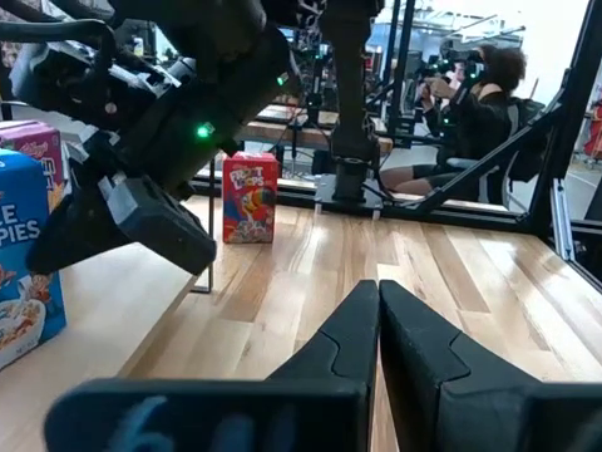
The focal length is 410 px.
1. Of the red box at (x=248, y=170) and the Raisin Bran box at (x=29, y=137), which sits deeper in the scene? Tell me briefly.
That would be the red box.
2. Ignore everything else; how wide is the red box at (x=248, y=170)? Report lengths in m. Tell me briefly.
roughly 0.070 m
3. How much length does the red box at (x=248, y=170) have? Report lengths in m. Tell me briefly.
0.126 m, roughly.
